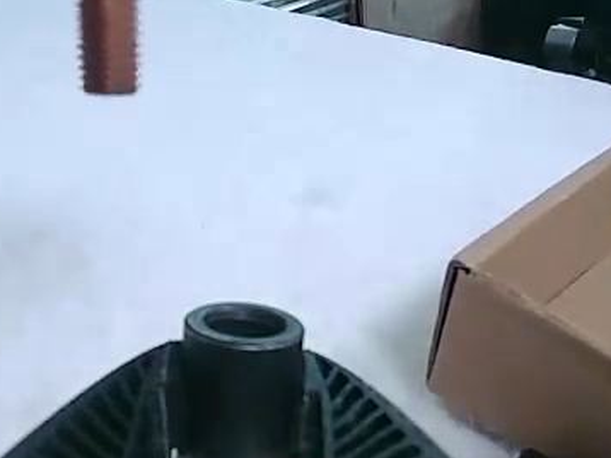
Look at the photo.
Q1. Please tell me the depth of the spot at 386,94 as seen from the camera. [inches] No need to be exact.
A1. 17

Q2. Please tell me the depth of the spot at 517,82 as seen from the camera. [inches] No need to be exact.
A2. 18

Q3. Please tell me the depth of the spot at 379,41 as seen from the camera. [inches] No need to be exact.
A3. 20

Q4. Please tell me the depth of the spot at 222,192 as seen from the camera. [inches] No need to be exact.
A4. 13

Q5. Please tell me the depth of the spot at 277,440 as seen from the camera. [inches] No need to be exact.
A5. 5

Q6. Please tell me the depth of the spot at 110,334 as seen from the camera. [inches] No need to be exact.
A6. 10

